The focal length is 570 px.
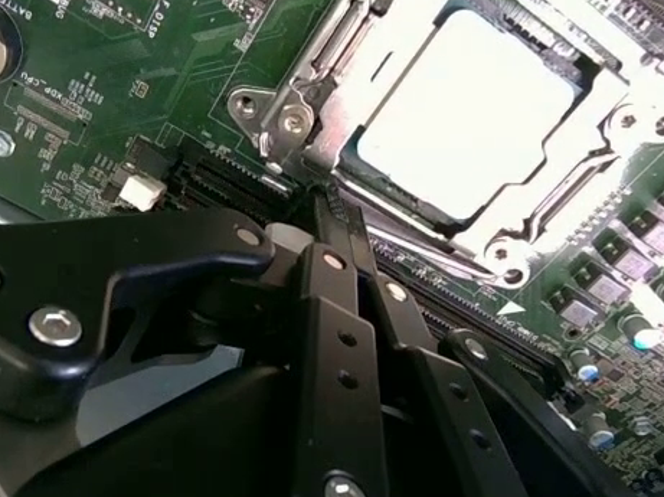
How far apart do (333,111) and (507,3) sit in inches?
1.84

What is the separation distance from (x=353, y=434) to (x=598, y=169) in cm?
11.5

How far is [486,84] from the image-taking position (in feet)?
0.463

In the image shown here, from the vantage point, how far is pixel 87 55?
142 mm

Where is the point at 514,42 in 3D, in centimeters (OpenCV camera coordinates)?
(4.2, -4.8, 13.7)

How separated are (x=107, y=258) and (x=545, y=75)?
0.110m

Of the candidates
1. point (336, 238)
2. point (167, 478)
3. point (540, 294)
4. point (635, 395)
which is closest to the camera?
point (167, 478)

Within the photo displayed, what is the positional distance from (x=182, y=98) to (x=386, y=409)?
9.7 cm

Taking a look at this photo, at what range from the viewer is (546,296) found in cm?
18.3

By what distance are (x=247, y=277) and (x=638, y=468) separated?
0.193m

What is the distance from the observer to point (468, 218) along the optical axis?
0.533ft

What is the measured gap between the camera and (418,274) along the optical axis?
0.177 meters

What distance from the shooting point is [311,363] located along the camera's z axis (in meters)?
0.084

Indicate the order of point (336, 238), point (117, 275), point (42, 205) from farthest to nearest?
point (42, 205) → point (336, 238) → point (117, 275)

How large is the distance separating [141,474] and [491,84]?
0.118m

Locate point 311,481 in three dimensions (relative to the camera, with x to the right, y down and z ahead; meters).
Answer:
(-0.002, 0.027, 0.064)

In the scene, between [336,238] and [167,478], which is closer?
[167,478]

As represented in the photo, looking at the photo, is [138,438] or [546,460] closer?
[138,438]

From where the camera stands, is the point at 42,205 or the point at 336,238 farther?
the point at 42,205

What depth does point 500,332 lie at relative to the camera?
185mm

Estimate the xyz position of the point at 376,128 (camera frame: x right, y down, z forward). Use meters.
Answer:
(0.011, -0.030, 0.146)

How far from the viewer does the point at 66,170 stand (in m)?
0.157

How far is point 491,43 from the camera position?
137mm
